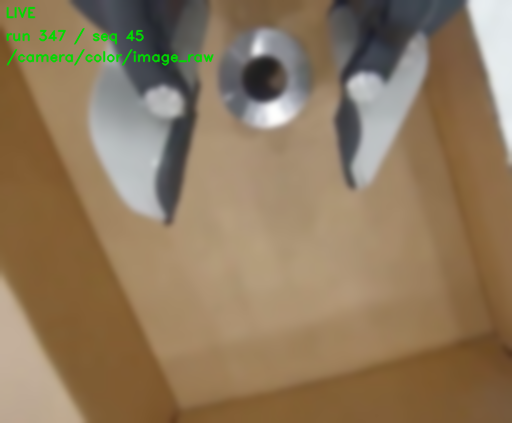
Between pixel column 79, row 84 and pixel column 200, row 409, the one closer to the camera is pixel column 79, row 84.
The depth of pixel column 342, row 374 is 0.24 m.
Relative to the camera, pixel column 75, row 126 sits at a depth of 0.22 m.
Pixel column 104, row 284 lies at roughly 0.23 m from the camera.
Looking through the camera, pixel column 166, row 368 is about 0.26 m away.
